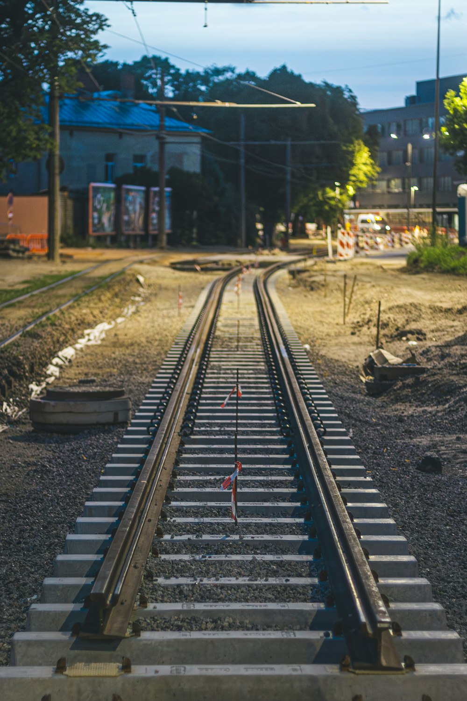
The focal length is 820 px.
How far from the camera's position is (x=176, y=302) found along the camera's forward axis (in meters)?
24.8

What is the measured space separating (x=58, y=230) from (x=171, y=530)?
94.3 ft

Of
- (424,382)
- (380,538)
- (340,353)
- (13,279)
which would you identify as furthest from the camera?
(13,279)

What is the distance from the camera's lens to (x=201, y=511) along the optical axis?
7059 mm

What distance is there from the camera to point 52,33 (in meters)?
28.5

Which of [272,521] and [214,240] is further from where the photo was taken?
[214,240]

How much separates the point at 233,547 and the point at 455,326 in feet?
43.3

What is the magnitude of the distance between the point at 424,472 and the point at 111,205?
138 feet

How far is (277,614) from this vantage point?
511 cm

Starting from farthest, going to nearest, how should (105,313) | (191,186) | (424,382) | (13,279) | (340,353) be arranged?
(191,186) > (13,279) > (105,313) > (340,353) > (424,382)

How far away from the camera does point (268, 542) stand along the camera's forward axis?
632cm

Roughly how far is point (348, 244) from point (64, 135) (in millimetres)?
26092

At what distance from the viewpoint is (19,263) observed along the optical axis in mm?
33031

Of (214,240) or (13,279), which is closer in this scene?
(13,279)

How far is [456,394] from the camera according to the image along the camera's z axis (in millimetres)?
11945

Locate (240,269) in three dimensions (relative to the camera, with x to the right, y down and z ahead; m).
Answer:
(0.29, -3.47, 35.12)

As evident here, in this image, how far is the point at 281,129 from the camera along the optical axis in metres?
65.5

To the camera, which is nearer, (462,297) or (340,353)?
(340,353)

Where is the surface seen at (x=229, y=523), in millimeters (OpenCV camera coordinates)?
(-29, 1433, 6773)

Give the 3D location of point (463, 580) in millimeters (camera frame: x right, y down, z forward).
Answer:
(1692, 1688, 5988)

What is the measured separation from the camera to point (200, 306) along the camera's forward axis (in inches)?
884

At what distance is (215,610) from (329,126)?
65.7 metres

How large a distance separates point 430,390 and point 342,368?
104 inches
